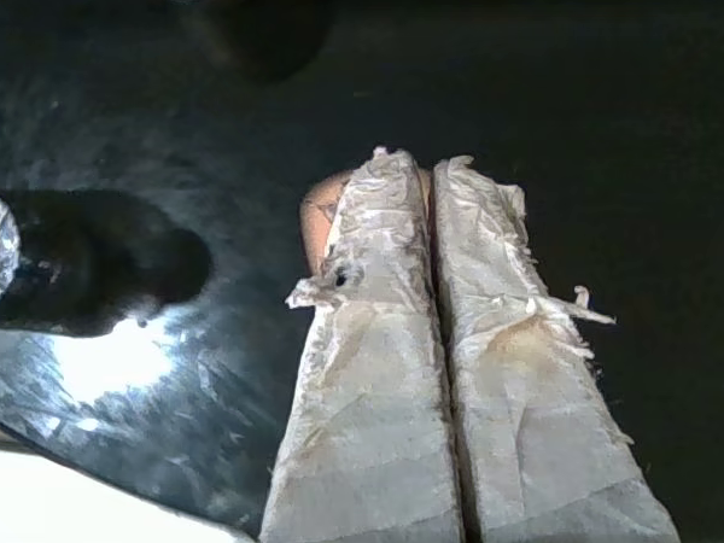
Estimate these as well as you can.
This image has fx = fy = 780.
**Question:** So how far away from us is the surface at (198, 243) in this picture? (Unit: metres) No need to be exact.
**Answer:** 0.35 m

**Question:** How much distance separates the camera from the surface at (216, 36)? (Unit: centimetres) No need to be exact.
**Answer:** 37 cm

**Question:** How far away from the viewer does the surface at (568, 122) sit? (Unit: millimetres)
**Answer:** 332 mm

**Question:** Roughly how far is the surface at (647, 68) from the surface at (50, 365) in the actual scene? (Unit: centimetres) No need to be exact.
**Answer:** 30 cm

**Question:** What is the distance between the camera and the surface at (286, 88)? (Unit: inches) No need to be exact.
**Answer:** 14 in

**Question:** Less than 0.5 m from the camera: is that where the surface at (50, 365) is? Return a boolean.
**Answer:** true

